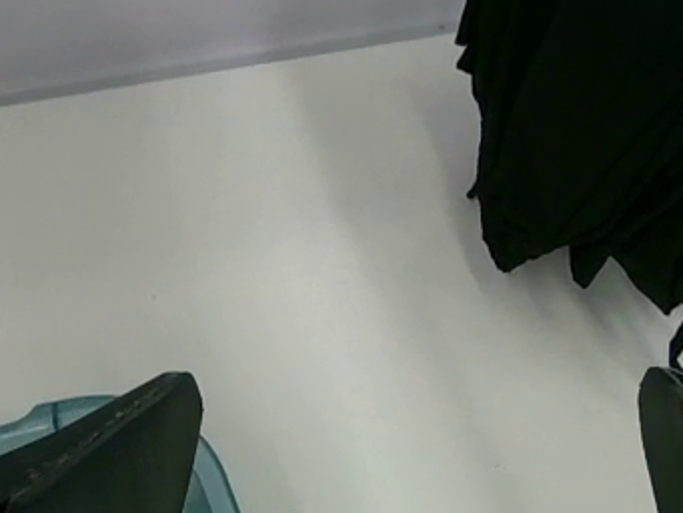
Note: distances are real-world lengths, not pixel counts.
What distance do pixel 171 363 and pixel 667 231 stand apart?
1.098 ft

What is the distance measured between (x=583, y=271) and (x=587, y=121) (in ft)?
0.361

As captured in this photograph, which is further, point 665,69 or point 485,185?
point 485,185

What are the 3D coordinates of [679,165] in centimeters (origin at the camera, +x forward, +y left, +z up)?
(38.5, -17.2, 4.6)

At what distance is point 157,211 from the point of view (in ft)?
2.040

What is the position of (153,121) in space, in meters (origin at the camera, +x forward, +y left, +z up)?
(0.676, 0.156, 0.112)

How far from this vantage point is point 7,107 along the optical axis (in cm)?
68.3

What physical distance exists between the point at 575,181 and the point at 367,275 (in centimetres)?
20.1

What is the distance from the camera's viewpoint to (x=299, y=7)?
0.719 meters

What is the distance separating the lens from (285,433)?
51.8 centimetres

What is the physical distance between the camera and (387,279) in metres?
0.591

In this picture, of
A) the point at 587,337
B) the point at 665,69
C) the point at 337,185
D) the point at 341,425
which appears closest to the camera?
the point at 665,69

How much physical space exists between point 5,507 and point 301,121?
2.010 feet

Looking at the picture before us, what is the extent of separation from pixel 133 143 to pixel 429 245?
258 mm

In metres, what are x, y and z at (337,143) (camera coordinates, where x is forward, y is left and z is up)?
(0.669, 0.002, 0.095)

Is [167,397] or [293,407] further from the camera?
[293,407]

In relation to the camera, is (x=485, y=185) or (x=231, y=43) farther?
(x=231, y=43)

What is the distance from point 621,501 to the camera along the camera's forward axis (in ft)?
1.618

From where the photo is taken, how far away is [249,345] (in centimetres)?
55.6

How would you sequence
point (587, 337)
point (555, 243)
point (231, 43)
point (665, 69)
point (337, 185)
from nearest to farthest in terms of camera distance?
point (665, 69) → point (555, 243) → point (587, 337) → point (337, 185) → point (231, 43)

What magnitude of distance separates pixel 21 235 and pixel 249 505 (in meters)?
0.275

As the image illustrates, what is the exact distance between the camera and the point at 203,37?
715 mm

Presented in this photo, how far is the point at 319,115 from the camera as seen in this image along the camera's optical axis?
2.254 ft
